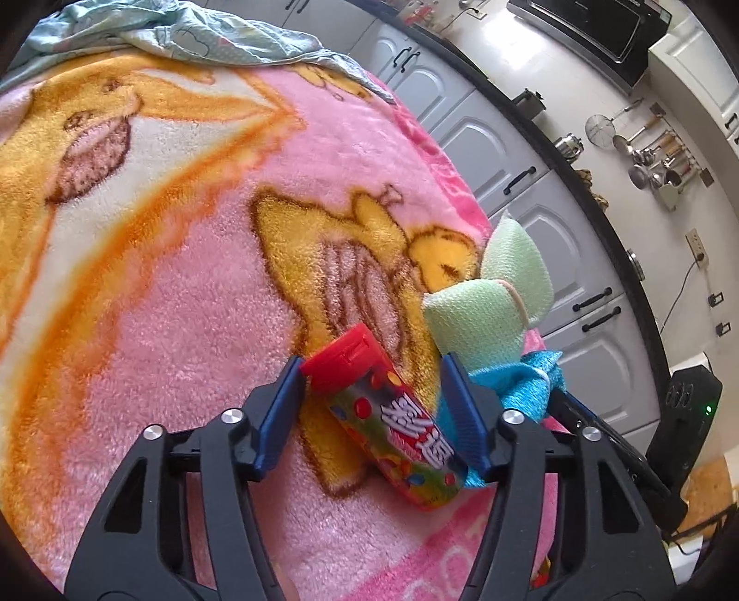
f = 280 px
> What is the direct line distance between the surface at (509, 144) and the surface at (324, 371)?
roughly 88.6 cm
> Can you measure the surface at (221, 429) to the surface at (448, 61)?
roughly 120.1 cm
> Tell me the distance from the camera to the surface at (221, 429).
roughly 6.7 cm
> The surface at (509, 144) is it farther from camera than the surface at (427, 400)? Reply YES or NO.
YES
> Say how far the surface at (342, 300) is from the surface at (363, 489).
roughly 9.5 cm
